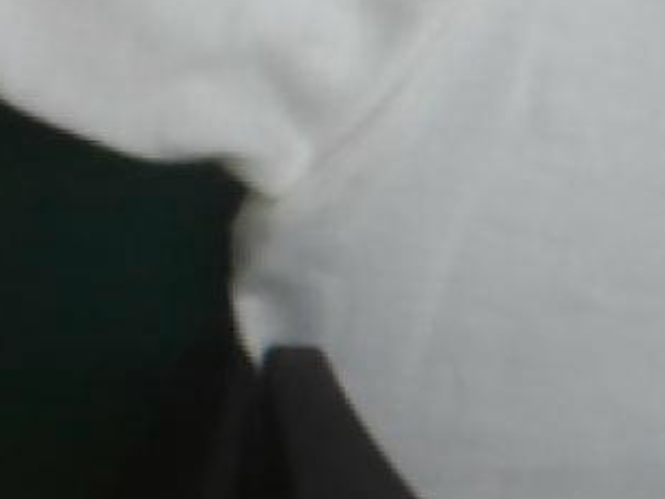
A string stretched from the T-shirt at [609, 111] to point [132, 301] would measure 6 cm.
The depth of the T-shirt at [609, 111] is 12 cm.
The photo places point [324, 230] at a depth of 12 cm.
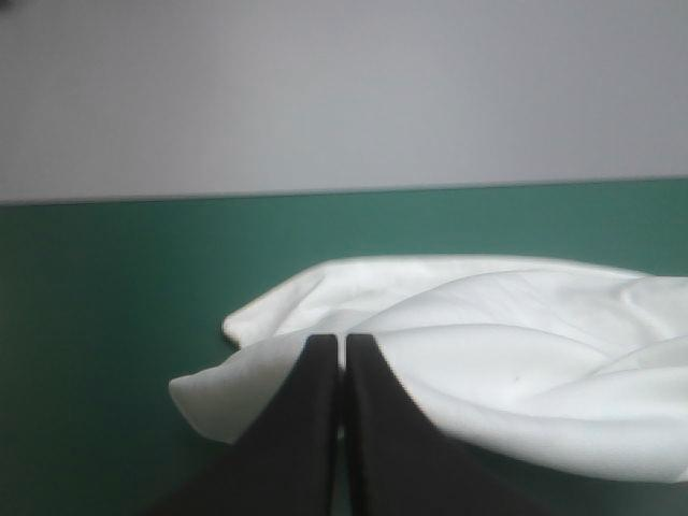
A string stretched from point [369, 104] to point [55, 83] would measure 32 cm.
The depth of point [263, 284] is 46 cm.
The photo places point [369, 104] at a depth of 58 cm.
